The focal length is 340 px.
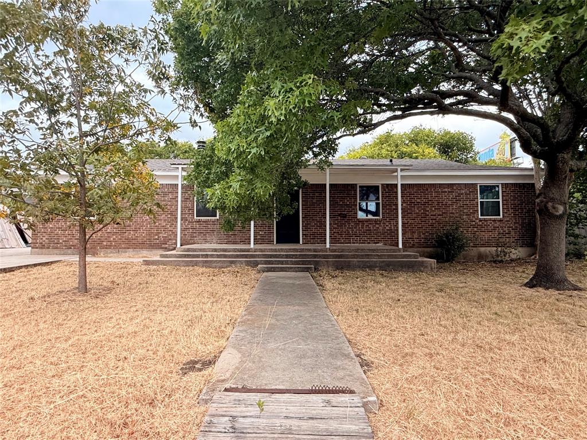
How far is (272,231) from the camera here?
37.5ft

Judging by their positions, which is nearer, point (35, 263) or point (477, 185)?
point (35, 263)

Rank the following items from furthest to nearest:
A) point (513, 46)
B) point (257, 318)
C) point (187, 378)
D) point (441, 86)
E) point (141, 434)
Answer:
point (441, 86)
point (257, 318)
point (513, 46)
point (187, 378)
point (141, 434)

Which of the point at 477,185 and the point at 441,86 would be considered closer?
the point at 441,86

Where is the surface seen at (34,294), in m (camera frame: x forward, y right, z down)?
(5.72, -4.41, 1.26)

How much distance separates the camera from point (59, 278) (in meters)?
7.19

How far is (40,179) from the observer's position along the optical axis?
4.68m

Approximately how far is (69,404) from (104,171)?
158 inches

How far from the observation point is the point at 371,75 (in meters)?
6.49

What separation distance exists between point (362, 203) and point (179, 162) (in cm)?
621

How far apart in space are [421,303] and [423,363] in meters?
2.46

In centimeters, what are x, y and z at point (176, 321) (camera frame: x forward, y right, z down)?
(418, -146, 126)

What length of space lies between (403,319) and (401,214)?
7121mm

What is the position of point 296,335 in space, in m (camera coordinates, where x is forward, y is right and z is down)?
(3.61, 0.03, 1.24)

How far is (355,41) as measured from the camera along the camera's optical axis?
18.1 ft

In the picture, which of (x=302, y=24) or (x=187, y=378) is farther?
(x=302, y=24)

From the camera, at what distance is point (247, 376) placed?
2596 millimetres

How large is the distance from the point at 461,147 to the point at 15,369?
3256cm

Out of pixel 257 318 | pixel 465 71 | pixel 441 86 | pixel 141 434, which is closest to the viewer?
pixel 141 434

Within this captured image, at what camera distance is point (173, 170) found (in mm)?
11148

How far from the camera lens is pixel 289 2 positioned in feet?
9.61

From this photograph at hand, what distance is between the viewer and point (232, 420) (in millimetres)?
2053

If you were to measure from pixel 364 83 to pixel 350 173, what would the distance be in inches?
174
